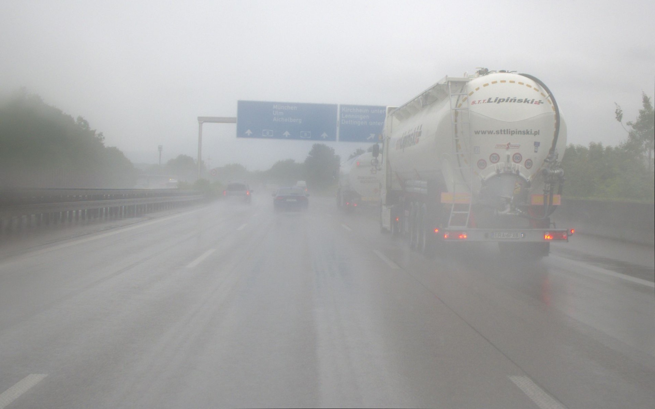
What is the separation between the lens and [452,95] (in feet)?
69.4

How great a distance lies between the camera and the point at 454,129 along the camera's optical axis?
69.9 feet

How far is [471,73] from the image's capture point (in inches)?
829

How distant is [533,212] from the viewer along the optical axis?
2135 cm

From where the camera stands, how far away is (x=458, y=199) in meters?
21.4

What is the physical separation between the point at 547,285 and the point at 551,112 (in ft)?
10.3

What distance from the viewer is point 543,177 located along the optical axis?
20945 millimetres

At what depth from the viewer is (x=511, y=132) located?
68.9ft

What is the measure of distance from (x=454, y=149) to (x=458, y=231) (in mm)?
1486

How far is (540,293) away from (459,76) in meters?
4.19

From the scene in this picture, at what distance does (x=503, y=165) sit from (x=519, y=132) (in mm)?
641

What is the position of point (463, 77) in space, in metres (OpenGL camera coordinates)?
(2.50, 2.21, -21.18)

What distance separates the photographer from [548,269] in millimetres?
21298

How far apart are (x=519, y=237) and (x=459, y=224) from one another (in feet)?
3.68

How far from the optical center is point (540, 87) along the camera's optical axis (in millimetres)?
21062

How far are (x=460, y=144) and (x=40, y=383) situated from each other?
13.6 m

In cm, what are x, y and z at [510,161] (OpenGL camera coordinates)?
(332, 70, -2093)

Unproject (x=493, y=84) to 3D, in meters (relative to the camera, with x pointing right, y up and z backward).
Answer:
(3.03, 2.08, -21.06)
